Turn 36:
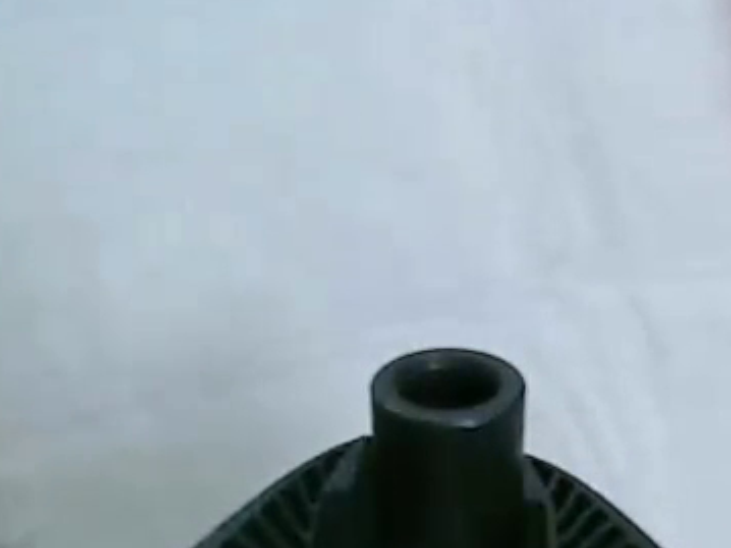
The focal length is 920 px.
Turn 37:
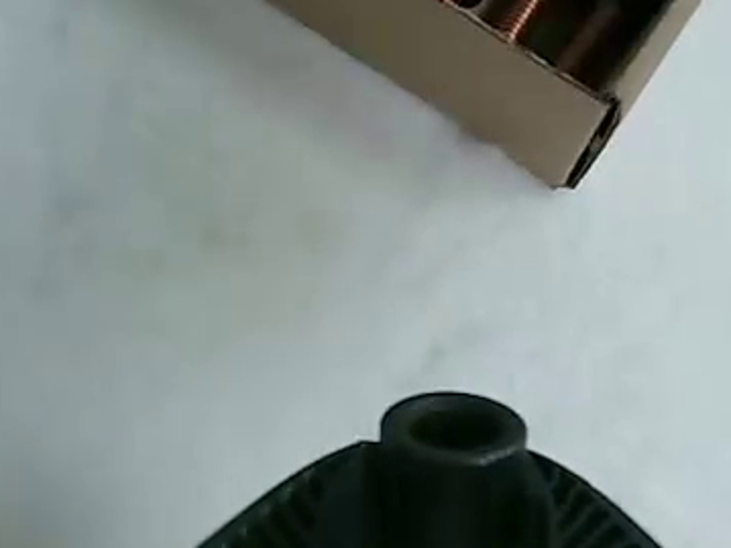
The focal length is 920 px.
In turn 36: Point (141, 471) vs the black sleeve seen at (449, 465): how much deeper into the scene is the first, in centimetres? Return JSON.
{"value_cm": 9}

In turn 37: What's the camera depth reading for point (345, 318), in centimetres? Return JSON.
{"value_cm": 23}

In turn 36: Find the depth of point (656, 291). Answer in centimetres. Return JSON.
{"value_cm": 20}

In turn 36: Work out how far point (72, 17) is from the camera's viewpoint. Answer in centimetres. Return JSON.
{"value_cm": 24}

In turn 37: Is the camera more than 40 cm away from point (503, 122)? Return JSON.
{"value": false}

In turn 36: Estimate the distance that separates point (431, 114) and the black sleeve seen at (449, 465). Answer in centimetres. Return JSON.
{"value_cm": 12}

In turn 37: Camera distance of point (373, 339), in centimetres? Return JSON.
{"value_cm": 22}

